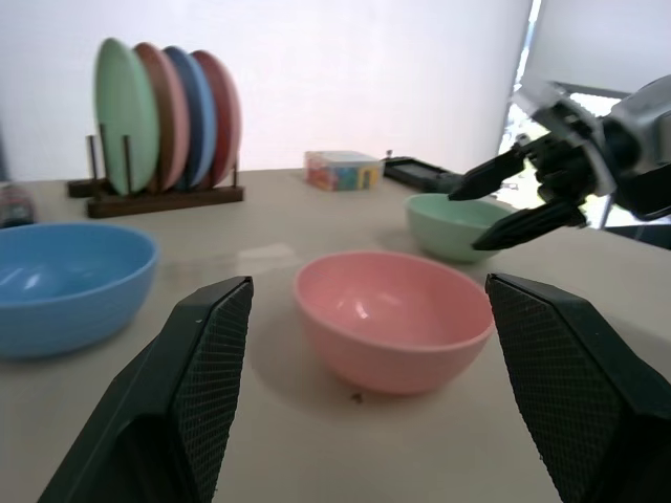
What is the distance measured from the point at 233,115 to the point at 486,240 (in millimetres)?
359

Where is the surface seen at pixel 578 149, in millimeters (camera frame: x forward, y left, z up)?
(314, -184, 79)

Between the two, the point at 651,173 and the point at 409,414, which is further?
the point at 651,173

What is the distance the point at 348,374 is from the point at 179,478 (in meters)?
0.188

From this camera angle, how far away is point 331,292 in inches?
12.88

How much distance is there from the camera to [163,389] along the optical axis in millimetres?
60

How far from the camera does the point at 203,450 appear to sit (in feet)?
0.223

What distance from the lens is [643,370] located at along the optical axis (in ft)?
0.203

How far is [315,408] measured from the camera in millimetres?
243

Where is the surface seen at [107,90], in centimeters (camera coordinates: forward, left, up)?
(55.8, 30.9, 22.1)

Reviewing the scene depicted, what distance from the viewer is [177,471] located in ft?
0.200

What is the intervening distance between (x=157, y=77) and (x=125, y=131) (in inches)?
3.65

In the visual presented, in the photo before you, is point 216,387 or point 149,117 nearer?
point 216,387

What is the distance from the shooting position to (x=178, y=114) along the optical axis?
494mm

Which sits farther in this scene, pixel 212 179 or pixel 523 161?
pixel 212 179

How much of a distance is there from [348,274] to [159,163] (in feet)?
1.117

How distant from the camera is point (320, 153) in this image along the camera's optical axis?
774mm

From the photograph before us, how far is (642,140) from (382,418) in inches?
10.52

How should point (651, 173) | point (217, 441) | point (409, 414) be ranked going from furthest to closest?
1. point (651, 173)
2. point (409, 414)
3. point (217, 441)

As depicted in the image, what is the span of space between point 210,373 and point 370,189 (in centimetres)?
73.4

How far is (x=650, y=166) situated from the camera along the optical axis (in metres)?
0.297

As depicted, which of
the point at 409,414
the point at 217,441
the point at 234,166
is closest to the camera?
the point at 217,441

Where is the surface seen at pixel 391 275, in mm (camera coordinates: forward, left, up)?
(333, -44, -17)
